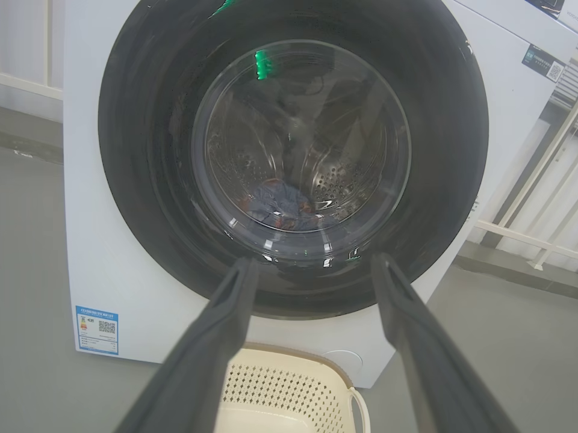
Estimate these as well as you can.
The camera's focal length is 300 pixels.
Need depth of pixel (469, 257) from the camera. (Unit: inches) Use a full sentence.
Pixel (469, 257) sits 54.8 in from the camera.

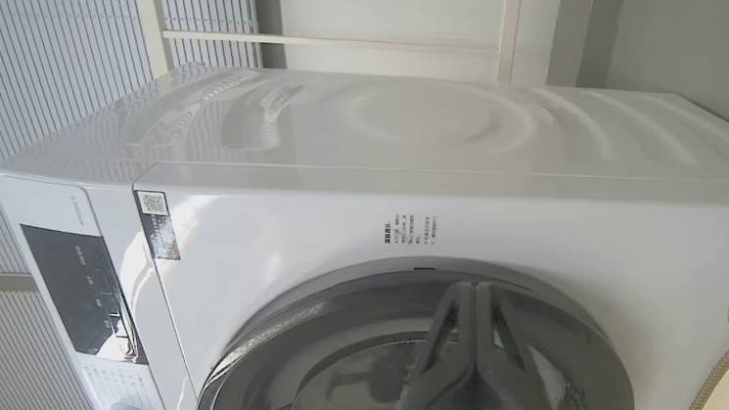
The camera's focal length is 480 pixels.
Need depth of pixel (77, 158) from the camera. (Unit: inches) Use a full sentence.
Pixel (77, 158) sits 19.6 in from the camera.

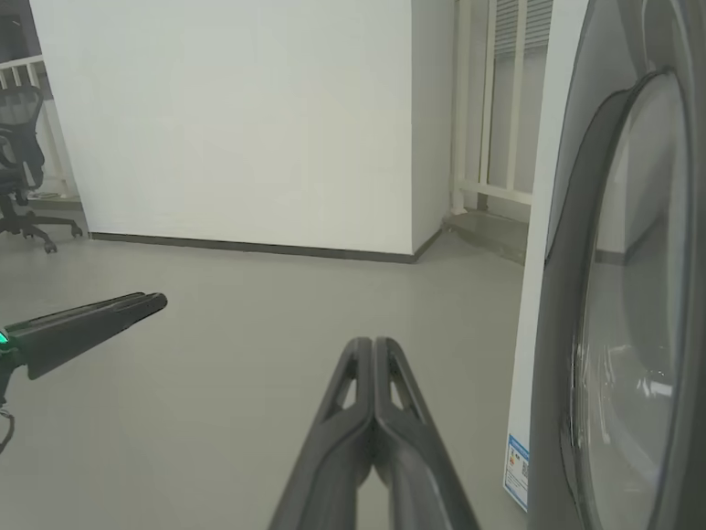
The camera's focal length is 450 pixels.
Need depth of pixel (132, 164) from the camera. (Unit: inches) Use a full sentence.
Pixel (132, 164) sits 86.7 in from the camera.

